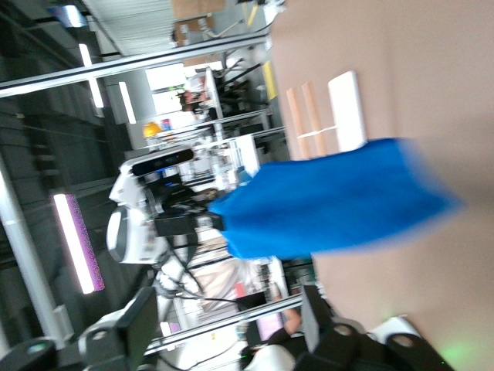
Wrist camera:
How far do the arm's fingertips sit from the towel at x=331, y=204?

0.149 m

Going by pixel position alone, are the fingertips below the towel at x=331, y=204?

yes

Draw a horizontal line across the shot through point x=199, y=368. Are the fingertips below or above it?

above

